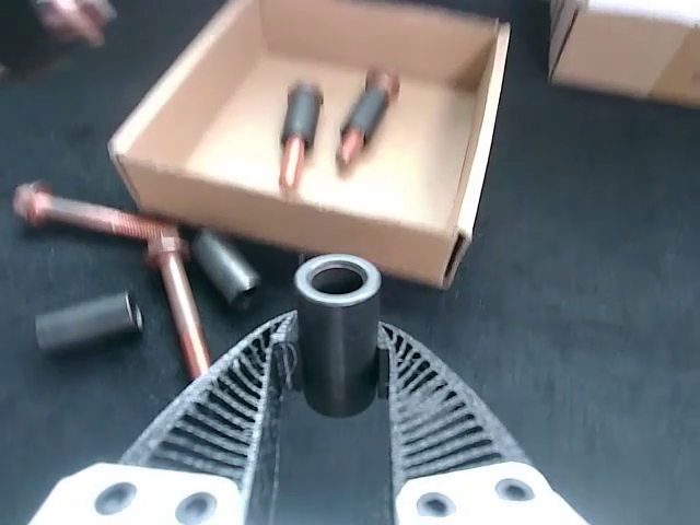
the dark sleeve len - 4.1 centimetres.
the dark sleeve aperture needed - 1.9 centimetres.
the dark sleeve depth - 10.6 centimetres.
